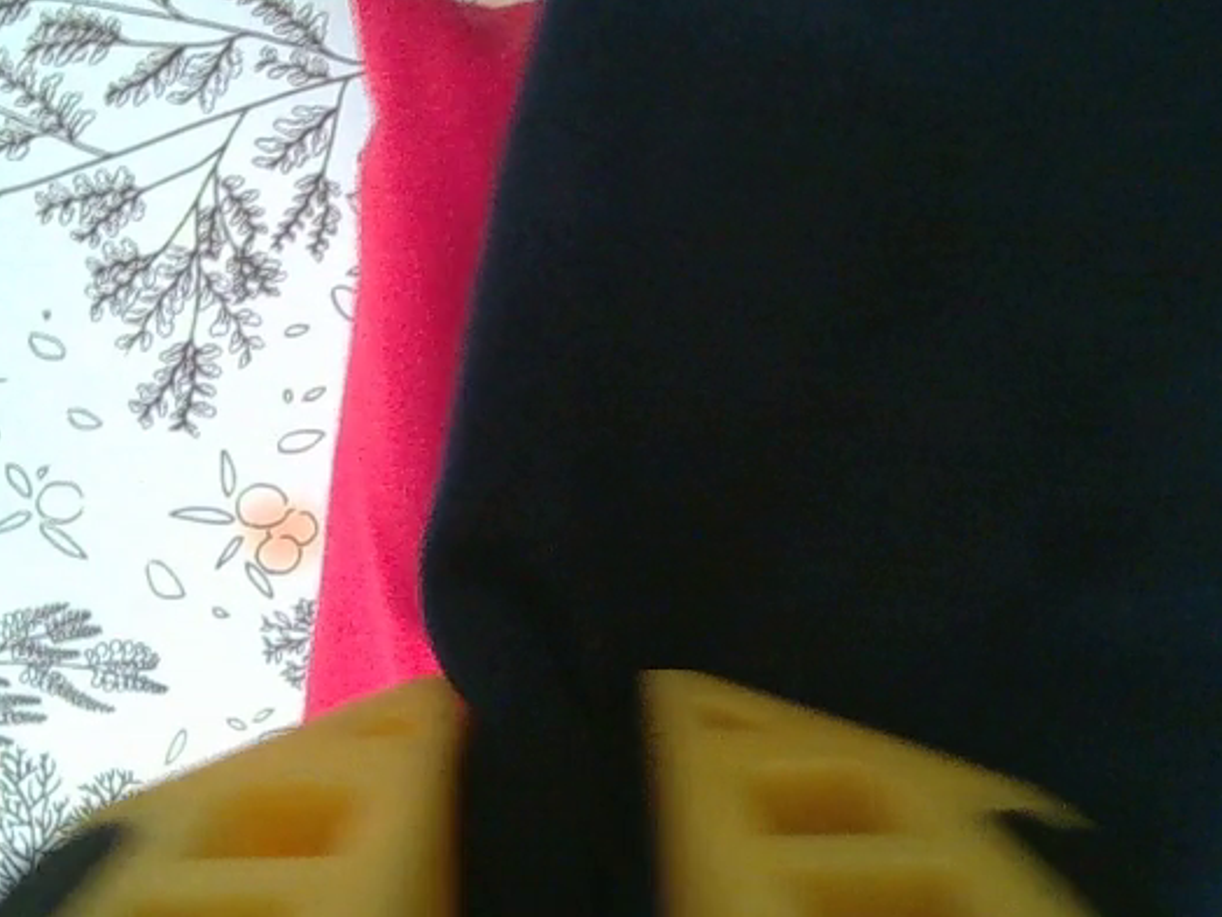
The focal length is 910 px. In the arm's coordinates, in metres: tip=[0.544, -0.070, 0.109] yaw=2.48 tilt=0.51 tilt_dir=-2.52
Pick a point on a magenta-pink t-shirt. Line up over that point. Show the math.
Magenta-pink t-shirt: at (404, 348)
Going straight down, the gripper lands at: (481, 570)
Offset right in the image ~ -0.016 m
Offset up in the image ~ 0.041 m
Image right, in the arm's axes = (cos(yaw), sin(yaw)) = (cos(2.48), sin(2.48)) = (-0.789, 0.614)
Image up, in the arm's axes = (-sin(yaw), cos(yaw)) = (-0.614, -0.789)
Move = offset right * image right + offset up * image up = -0.016 * (-0.789, 0.614) + 0.041 * (-0.614, -0.789) = (-0.013, -0.042) m
Goal = tip + move = (0.544, -0.070) + (-0.013, -0.042) = (0.531, -0.112) m
Length of the move = sqrt((-0.013)**2 + (-0.042)**2) = 0.044 m
Lined up to begin with (within 0.02 m)? 0.044 >= 0.02, so no
